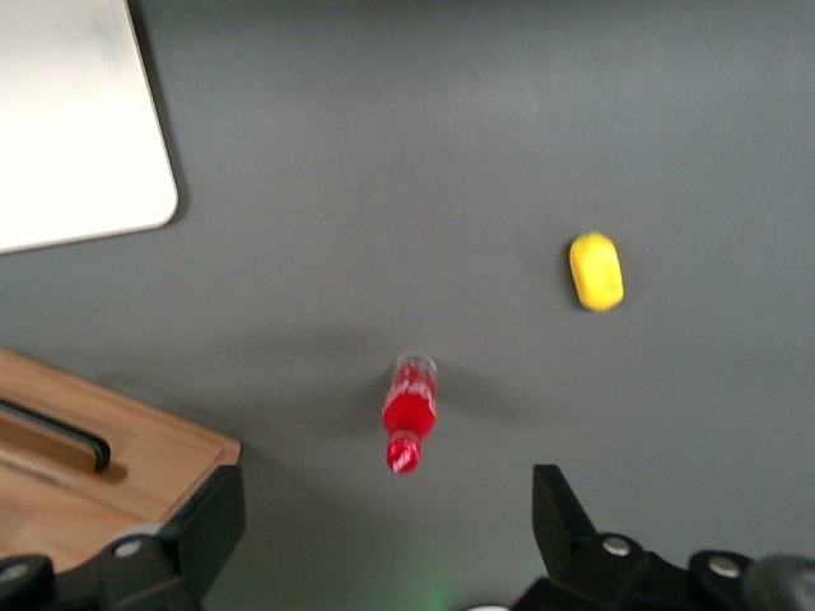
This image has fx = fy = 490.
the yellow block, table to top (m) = 0.051
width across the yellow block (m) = 0.046
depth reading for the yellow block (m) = 0.494
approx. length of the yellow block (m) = 0.081
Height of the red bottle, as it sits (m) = 0.181
